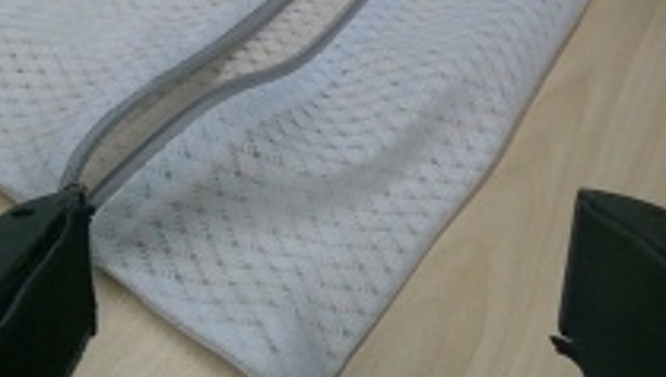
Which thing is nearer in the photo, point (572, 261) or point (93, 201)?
point (572, 261)

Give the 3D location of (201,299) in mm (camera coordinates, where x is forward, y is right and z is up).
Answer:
(175, -34, -28)

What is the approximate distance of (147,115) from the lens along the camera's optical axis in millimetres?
202

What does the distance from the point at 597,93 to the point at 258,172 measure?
0.115m

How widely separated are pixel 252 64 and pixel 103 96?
0.047 metres

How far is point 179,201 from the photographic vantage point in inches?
7.36

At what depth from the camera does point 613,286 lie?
0.088 meters

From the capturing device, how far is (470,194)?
202 millimetres

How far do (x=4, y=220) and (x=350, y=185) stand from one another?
12.4 centimetres

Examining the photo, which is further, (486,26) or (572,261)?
(486,26)

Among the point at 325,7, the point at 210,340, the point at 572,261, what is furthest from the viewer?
the point at 325,7

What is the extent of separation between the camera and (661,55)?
0.795 feet

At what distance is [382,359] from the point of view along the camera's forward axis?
0.564ft

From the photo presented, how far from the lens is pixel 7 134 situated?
0.651 ft

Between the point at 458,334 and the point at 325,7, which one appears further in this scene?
the point at 325,7

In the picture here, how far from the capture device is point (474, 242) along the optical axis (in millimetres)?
193

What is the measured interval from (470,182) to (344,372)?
2.74 inches

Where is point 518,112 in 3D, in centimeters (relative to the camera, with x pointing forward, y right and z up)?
(22.2, 5.8, 2.4)

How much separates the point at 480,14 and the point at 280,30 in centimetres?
7.0

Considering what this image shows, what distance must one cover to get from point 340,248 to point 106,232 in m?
0.063

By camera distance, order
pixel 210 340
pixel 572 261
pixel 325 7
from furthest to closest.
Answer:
pixel 325 7
pixel 210 340
pixel 572 261

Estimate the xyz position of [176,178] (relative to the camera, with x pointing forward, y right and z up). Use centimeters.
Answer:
(18.9, -4.4, 0.3)

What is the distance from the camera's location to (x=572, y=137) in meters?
0.218
